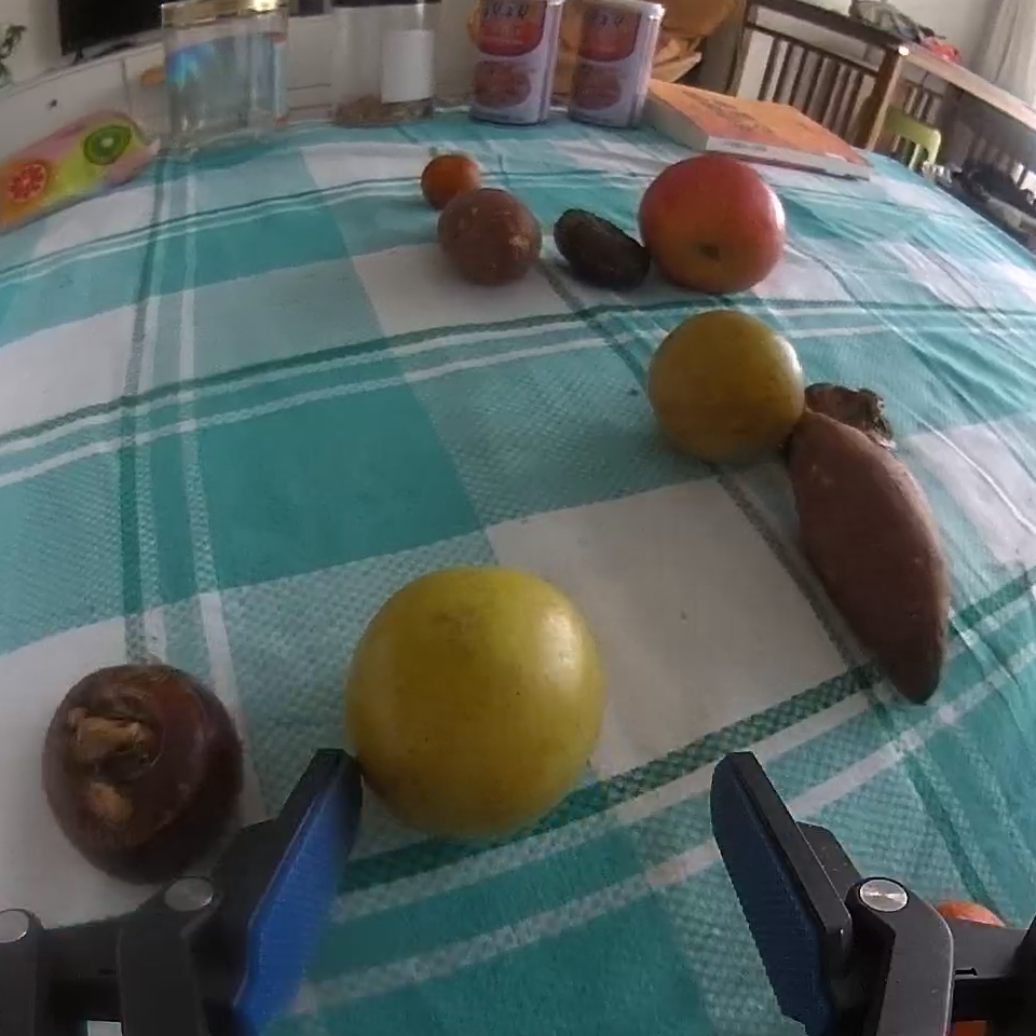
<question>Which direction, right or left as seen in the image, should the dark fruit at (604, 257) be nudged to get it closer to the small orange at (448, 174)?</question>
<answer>left</answer>
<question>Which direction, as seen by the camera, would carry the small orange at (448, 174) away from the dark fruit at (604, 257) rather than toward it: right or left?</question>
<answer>left</answer>
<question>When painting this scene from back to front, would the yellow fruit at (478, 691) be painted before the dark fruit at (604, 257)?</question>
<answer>no</answer>
